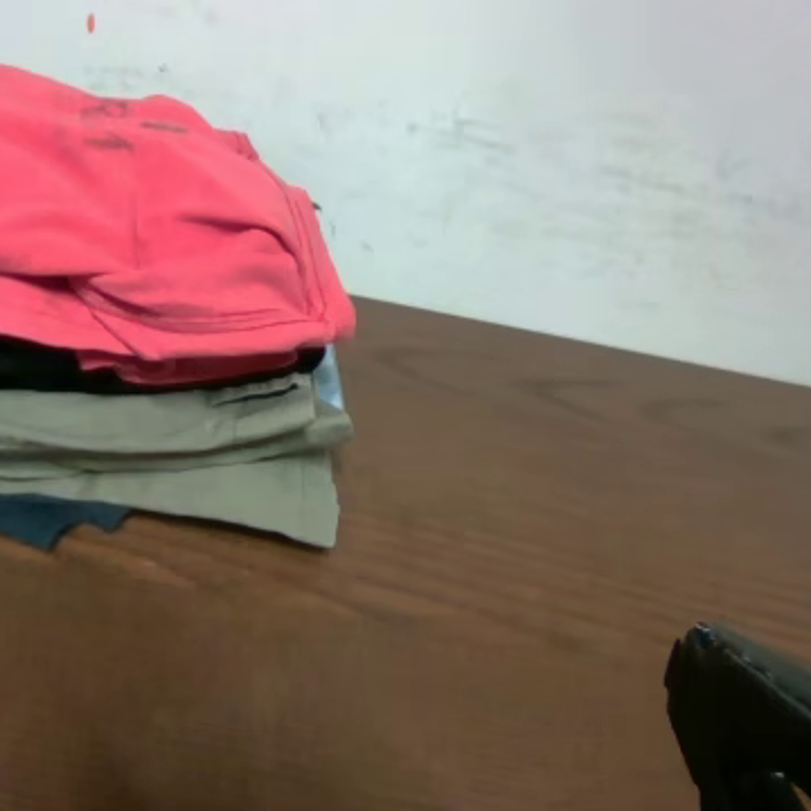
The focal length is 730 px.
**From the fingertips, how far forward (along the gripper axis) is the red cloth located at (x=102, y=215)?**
23.4 cm

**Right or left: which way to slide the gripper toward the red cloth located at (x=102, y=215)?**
Left

